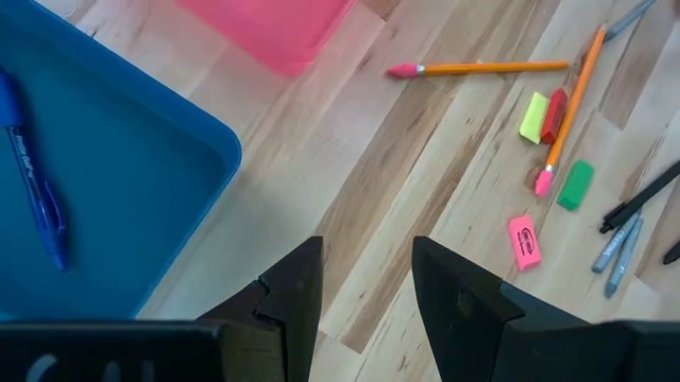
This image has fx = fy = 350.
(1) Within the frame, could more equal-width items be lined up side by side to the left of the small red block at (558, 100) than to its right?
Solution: yes
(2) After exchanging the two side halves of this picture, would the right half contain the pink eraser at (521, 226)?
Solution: no
